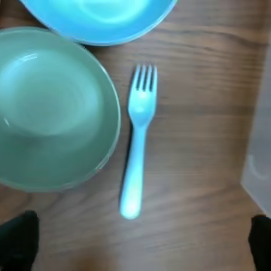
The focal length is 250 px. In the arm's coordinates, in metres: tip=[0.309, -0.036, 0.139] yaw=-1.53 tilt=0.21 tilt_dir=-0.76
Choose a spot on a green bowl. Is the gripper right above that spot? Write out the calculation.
Green bowl: pixel (32, 109)
Where the gripper would land: (121, 125)
Gap right in the picture ≈ -0.078 m
Gap up in the picture ≈ 0.017 m
Picture right, in the arm's axes = (cos(yaw), sin(yaw)) = (cos(-1.53), sin(-1.53)) = (0.041, -0.999)
Picture up, in the arm's axes = (-sin(yaw), cos(yaw)) = (0.999, 0.041)
Move = gap right × picture right + gap up × picture up = -0.078 × (0.041, -0.999) + 0.017 × (0.999, 0.041) = (0.014, 0.079) m
New position = tip + move = (0.309, -0.036) + (0.014, 0.079) = (0.323, 0.043) m
Length of the move = √(0.014² + 0.079²) = 0.080 m
Lined up (within 0.02 m)? 0.080 ≥ 0.02, so no
